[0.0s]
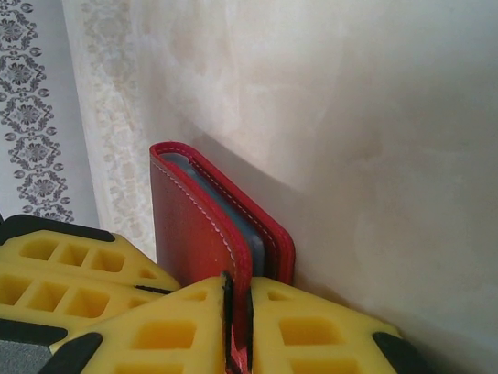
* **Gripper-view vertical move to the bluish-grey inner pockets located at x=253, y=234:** up
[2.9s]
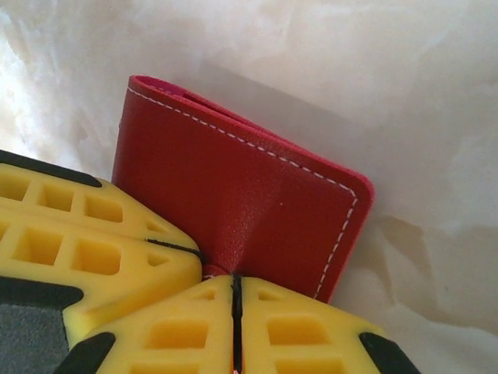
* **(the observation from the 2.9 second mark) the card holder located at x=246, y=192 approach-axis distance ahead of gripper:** 0.007 metres
